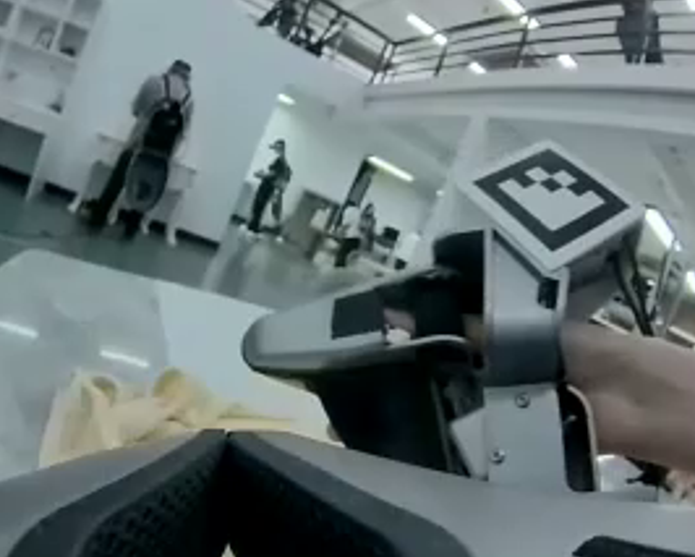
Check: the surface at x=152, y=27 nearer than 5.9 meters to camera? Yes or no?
yes
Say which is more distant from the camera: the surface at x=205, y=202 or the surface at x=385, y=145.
the surface at x=385, y=145
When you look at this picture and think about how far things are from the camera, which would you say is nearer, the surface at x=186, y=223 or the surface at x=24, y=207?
the surface at x=24, y=207
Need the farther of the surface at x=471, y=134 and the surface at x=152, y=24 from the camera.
the surface at x=471, y=134
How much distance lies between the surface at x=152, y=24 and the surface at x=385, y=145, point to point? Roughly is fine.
approx. 4.9 meters
